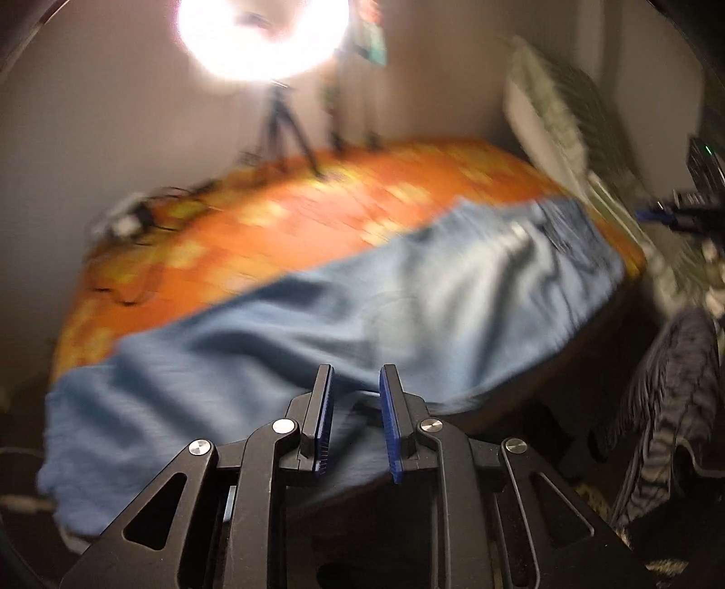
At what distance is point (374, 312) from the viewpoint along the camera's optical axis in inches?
10.48

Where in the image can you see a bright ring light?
[263, 41]

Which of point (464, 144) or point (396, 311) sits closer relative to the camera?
point (396, 311)

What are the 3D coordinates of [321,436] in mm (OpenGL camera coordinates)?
(-11, -39, -72)

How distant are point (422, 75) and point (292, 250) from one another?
1.907 feet

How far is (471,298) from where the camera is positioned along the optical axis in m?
0.278

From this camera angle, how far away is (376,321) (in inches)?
10.21

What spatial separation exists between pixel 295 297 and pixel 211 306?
99 mm

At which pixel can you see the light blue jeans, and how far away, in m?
(362, 308), 0.270 m

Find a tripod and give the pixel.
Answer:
[297, 134]

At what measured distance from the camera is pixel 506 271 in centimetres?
29.9

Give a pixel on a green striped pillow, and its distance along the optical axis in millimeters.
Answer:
[552,104], 482 millimeters

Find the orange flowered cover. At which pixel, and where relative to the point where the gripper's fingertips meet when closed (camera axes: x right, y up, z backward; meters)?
[316,217], offset (-0.063, 0.155, -0.262)

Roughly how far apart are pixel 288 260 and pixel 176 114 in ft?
1.384

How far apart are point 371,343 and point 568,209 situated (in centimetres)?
40.0

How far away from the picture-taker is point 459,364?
23.4cm

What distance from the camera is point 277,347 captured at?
0.249 metres

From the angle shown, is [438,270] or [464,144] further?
[464,144]

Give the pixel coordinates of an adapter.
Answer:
[132, 217]

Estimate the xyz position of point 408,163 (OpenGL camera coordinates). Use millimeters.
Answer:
(101, 283, -525)

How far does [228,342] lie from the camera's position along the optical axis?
253 millimetres

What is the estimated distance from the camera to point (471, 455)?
2.37 inches

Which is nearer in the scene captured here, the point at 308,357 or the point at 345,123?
the point at 308,357
